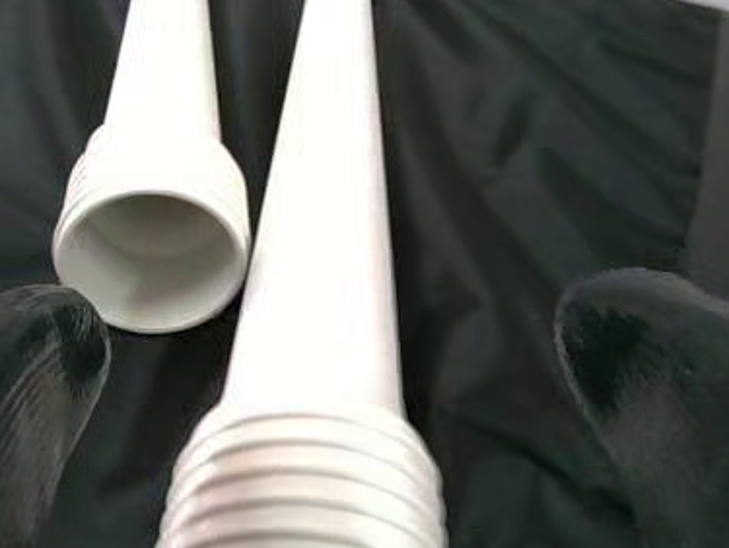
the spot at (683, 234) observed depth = 23.0 centimeters
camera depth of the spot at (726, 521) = 7.3 centimeters
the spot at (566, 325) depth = 10.2 centimeters
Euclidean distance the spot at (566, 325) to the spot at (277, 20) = 26.2 centimeters
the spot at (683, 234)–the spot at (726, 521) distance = 17.0 centimeters
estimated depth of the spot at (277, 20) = 32.9 centimeters
